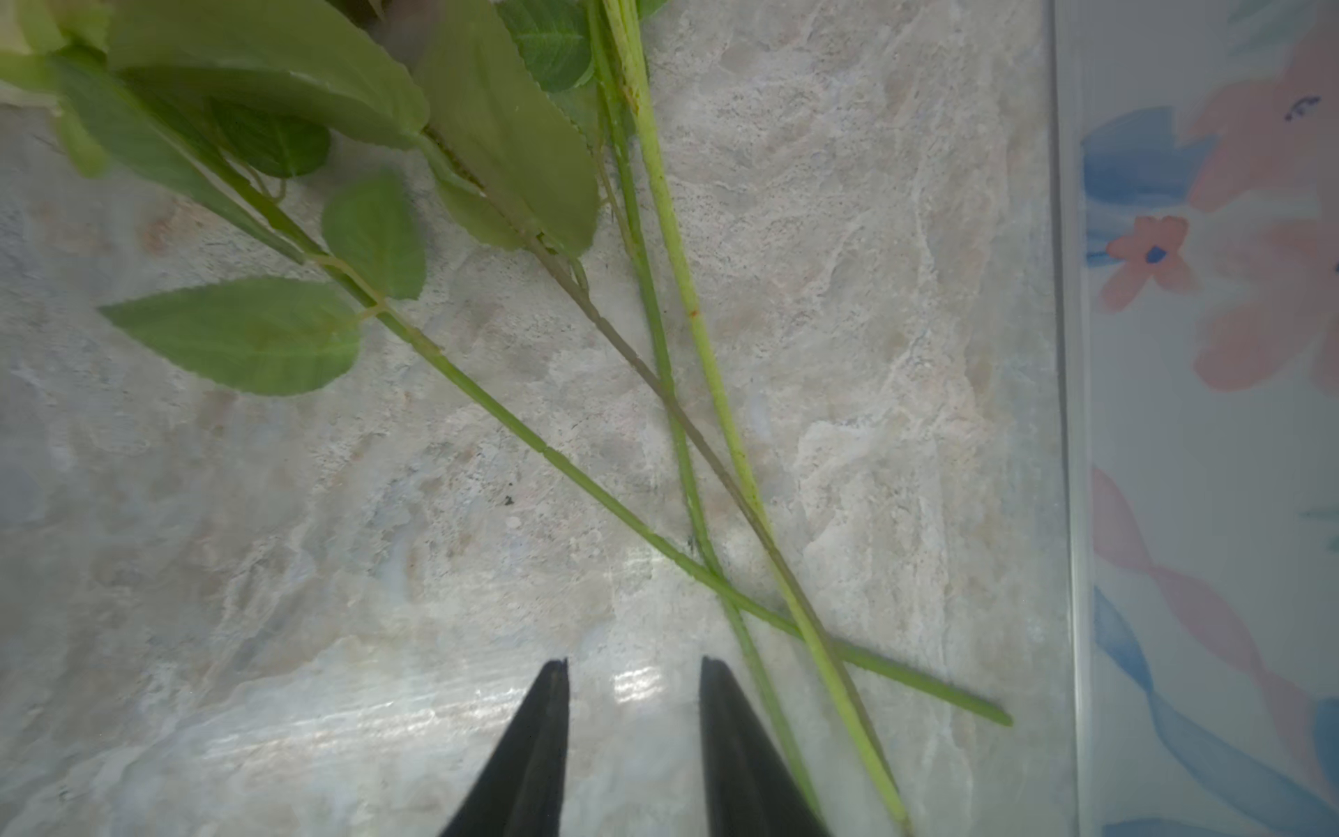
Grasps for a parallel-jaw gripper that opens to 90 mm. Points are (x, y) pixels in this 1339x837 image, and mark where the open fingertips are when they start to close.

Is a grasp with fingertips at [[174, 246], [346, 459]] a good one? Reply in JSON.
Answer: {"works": true}

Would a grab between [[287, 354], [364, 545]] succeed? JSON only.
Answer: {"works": false, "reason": "finger_hits_object"}

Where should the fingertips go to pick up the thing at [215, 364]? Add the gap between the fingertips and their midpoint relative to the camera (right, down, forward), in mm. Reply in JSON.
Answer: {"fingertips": [[249, 252], [296, 428]], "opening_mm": 46, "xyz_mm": [-98, -20, 128]}

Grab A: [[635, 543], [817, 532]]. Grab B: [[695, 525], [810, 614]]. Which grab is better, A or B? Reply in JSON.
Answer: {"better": "A", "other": "slips"}

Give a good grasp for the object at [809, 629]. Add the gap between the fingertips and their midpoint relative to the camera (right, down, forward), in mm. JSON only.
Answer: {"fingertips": [[721, 641], [789, 502]], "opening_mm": 63, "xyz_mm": [53, 62, 202]}

